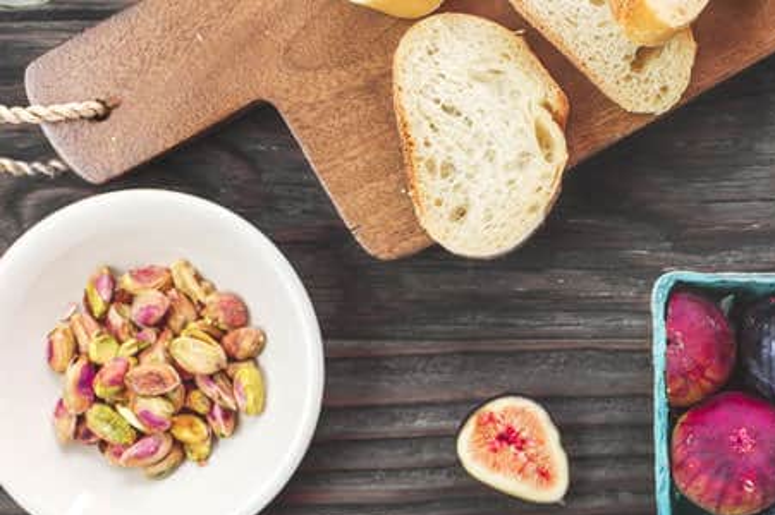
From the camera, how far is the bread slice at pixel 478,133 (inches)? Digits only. 26.7
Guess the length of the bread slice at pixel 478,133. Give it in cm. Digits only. 9.5
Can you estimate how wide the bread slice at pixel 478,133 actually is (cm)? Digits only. 6.4
